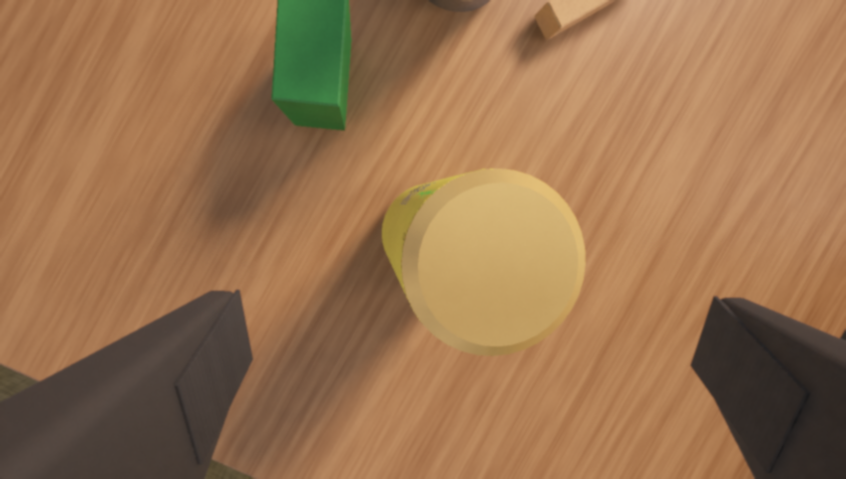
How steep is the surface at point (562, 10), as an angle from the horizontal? About 0 degrees
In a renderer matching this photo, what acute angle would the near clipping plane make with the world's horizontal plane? About 9 degrees
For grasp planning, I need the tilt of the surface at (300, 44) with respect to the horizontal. About 0 degrees
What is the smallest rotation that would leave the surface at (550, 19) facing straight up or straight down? About 89 degrees
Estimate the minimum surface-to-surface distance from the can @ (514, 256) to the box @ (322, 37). About 0.044 meters
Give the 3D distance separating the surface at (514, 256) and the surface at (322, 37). About 0.116 meters
